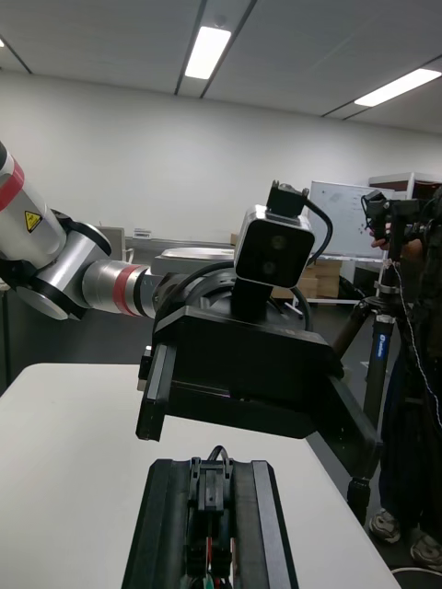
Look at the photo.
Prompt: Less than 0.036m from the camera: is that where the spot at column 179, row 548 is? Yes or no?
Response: no

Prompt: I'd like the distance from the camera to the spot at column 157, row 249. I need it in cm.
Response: ~488.9cm

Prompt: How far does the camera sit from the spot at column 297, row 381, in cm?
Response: ~21.7cm

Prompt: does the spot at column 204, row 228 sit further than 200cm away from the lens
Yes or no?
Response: yes

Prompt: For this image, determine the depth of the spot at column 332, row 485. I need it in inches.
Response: ~26.9in

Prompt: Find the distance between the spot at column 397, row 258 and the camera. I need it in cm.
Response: ~90.1cm

